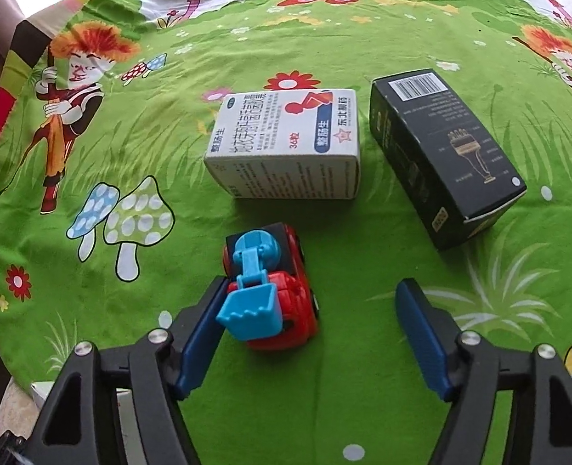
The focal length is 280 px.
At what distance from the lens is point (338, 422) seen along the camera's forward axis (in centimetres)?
10.4

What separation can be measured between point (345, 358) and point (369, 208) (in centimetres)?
7.4

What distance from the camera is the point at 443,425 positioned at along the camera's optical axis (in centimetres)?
9.2

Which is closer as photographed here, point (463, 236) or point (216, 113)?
point (463, 236)

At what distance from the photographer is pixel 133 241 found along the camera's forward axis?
155 millimetres

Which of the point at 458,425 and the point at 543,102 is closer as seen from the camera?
the point at 458,425

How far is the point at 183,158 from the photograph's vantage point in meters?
0.17

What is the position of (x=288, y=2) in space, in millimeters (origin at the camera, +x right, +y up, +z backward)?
(-5, 269, -252)

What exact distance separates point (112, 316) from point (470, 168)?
7.83 inches

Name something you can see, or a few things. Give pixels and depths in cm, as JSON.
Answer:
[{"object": "blue scoop", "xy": [270, 287], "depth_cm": 9.1}, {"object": "barcode", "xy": [417, 86], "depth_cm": 11.3}, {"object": "white medicine box", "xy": [289, 144], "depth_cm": 11.2}]

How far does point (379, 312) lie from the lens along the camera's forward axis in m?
0.12

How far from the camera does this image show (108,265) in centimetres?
15.1

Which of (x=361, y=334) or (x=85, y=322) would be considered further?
(x=85, y=322)

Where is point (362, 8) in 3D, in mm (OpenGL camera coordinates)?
(76, 238, -222)

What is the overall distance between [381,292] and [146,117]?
216 millimetres

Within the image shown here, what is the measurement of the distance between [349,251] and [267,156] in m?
0.06

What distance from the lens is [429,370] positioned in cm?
7.2

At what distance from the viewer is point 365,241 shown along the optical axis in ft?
0.43
